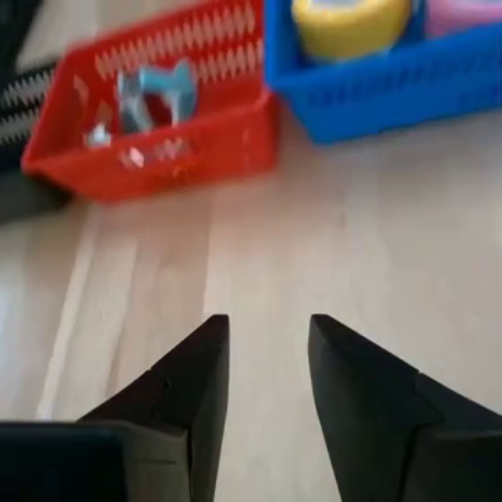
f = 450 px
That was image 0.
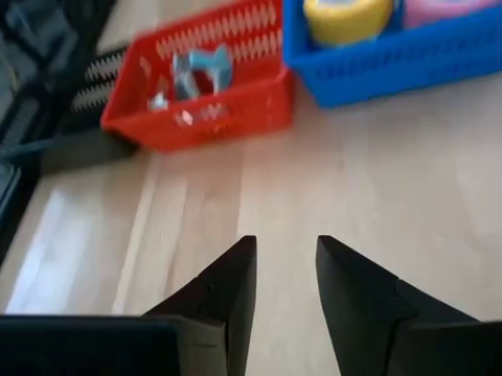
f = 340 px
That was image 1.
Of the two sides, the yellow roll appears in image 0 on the right.
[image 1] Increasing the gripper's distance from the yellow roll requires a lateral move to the left.
